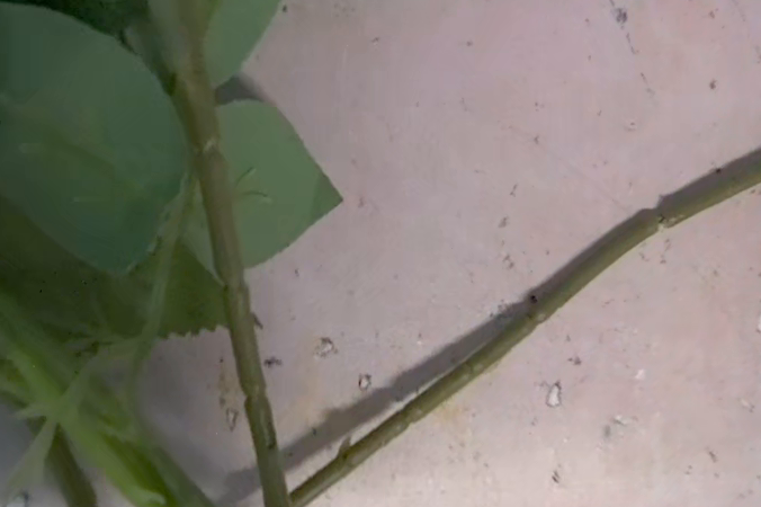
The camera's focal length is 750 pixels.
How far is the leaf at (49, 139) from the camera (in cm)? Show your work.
Actual span ≈ 2.8 cm
Edges: (3, 193), (126, 51)
Span in the image = √((126 - 3)² + (193 - 51)²) = 188 px
Depth = focal length · actual span / span in the image = 750 · 2.8 / 188 = 11.2 cm
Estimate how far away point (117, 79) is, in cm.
11.0
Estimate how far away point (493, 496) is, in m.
0.168
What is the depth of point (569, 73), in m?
0.166
